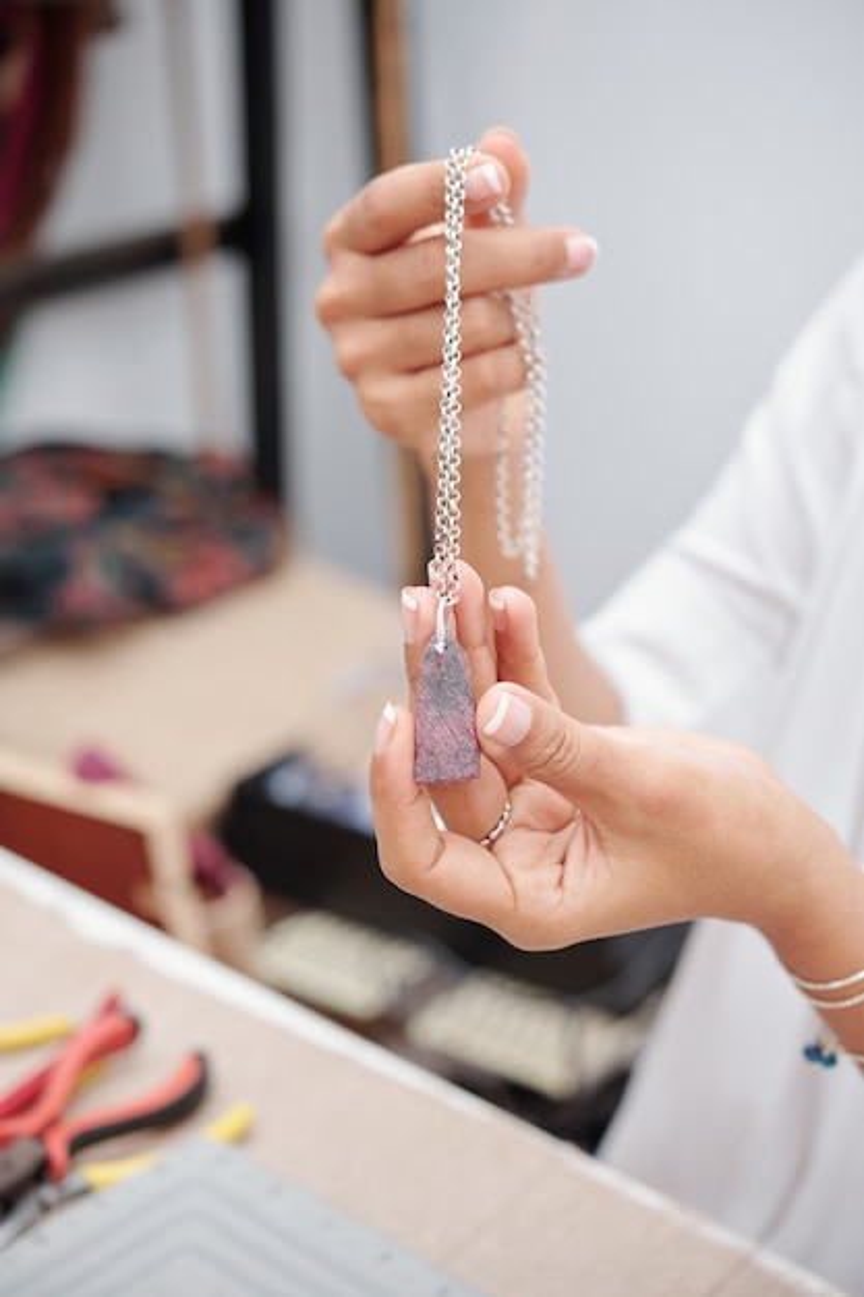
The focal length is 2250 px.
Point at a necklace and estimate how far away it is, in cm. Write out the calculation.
Position in the image: (446, 651)
Endpoints: (452, 782), (471, 154)
Size in pixels = √((471 − 452)² + (782 − 154)²) = 628 px
Real size ≈ 19.8 cm
Depth = focal length × real size / size in pixels = 2250 × 19.8 / 628 = 70.9 cm
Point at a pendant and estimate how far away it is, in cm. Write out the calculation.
Position in the image: (446, 711)
Endpoints: (442, 603), (446, 782)
Size in pixels = √((446 − 442)² + (782 − 603)²) = 179 px
Real size ≈ 5.6 cm
Depth = focal length × real size / size in pixels = 2250 × 5.6 / 179 = 70.4 cm
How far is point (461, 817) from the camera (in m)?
0.734
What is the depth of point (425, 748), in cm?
70.2
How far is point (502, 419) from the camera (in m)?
0.877
